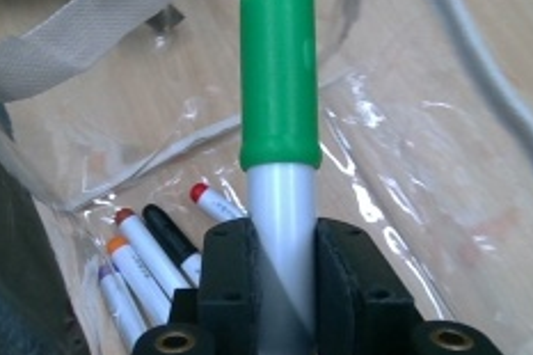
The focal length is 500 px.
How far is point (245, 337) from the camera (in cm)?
7.6
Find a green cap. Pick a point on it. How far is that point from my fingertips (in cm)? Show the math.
Where the fingertips would meet: pixel (278, 253), depth ~ 11.2 cm
Green cap: pixel (277, 69), depth ~ 11.1 cm
Forward = object depth - fingertip depth = 11.1 - 11.2 = -0.1 cm
Right of the fingertips ~ 0.0 cm
Down from the fingertips ~ -4.1 cm
Distance = sqrt(forward**2 + right**2 + down**2) = sqrt((-0.1)**2 + 0.0**2 + (-4.1)**2) = 4.1 cm
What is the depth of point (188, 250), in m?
0.317
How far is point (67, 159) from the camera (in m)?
0.351
